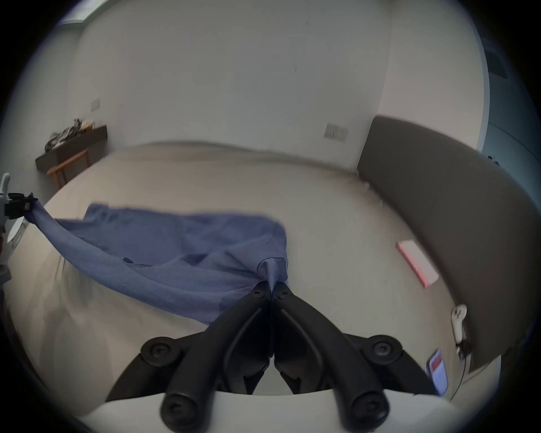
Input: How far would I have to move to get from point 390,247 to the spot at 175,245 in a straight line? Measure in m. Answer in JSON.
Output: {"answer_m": 0.658}
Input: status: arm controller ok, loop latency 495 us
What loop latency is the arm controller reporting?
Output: 495 us
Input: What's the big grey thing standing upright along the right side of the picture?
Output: It's the headboard of the bed.
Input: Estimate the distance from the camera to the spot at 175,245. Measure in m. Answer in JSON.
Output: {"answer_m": 0.297}
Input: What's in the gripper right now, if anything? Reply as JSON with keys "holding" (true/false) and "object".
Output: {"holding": true, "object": "blue cloth"}
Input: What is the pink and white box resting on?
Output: The pink and white box is on the bed, near the headboard.
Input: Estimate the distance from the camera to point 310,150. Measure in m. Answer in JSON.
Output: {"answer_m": 1.105}
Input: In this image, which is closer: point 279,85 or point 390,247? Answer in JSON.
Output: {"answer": "point 390,247"}
